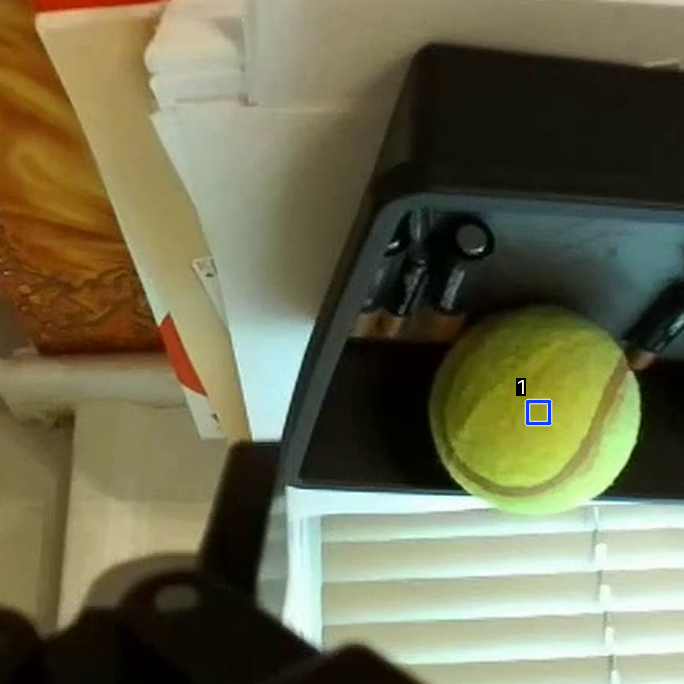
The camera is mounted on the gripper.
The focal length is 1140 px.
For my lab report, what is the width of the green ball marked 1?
6.3 cm
